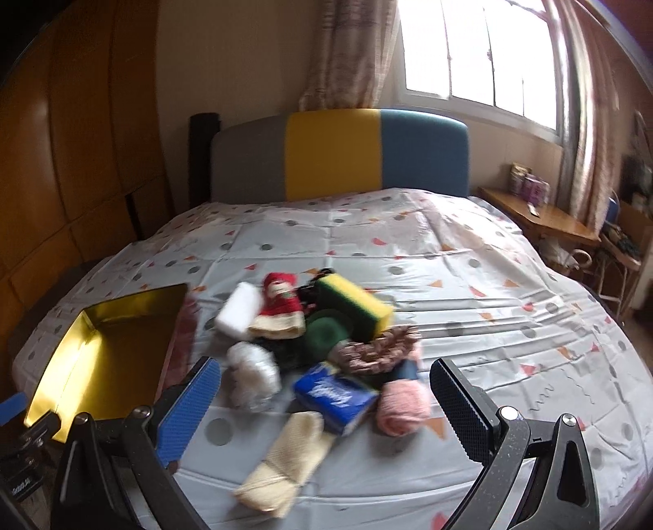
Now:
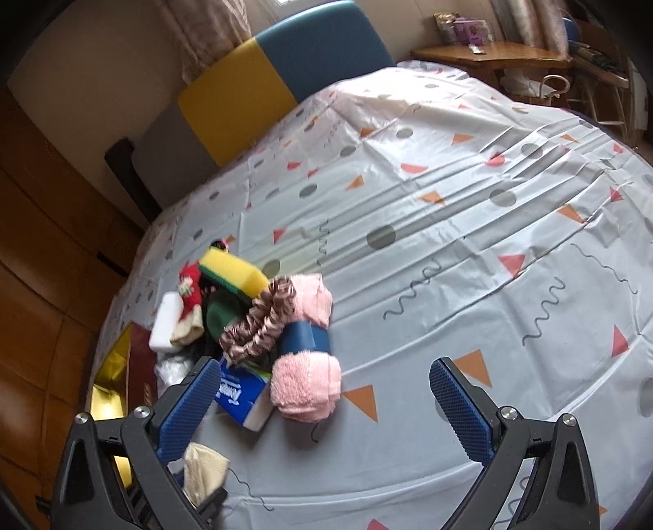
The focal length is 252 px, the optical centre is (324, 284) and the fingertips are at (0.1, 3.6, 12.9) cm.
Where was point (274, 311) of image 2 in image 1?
[405, 346]
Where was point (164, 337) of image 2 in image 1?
[236, 321]
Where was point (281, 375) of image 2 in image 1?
[400, 391]
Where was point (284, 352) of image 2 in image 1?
[399, 377]
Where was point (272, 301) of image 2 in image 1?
[402, 339]
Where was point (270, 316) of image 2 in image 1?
[400, 348]
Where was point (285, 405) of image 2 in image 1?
[401, 413]
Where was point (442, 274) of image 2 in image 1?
[488, 364]
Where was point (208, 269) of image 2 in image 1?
[339, 290]
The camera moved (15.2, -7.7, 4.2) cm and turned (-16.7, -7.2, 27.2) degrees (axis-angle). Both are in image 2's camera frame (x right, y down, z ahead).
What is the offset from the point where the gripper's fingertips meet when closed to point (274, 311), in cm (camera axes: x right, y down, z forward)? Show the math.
Match in image 1: (405, 346)
Lens distortion: small
Without the rotation = (405, 346) rotated by (16.7, 7.2, -27.2) degrees = (443, 222)
Shift in x = 443 − 274 = 169 px
Pixels from centre = 443 − 324 = 119 px
Depth = (focal length × move right − pixels from centre × move ahead) / shift = (252 × 15.2 − 119 × 4.2) / 169 = (3830.4 − 499.8) / 169 = 3330.6 / 169 = 19.7 cm
Right of the camera = (x − centre x) × depth / focal length = (274 − 324) × 19.7 / 252 = -3.9 cm
Down from the camera = (y − centre y) × depth / focal length = (311 − 284) × 19.7 / 252 = 2.1 cm
Offset = (right, down, depth) − fingertips = (-3.9, 2.1, 19.7) − (0.1, 3.6, 12.9) = (-4.0, -1.5, 6.8) cm
Between the fingers? no
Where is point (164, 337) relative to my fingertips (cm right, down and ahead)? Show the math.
Match in image 1: (236, 321)
Lens distortion: too large to triangulate
Depth by eye ≈ 27.9 cm
Right of the camera ≈ -21.3 cm
Down from the camera ≈ 7.1 cm
Offset = (right, down, depth) − fingertips = (-21.3, 7.1, 27.9) − (0.1, 3.6, 12.9) = (-21.4, 3.5, 15.0) cm
Between the fingers? no
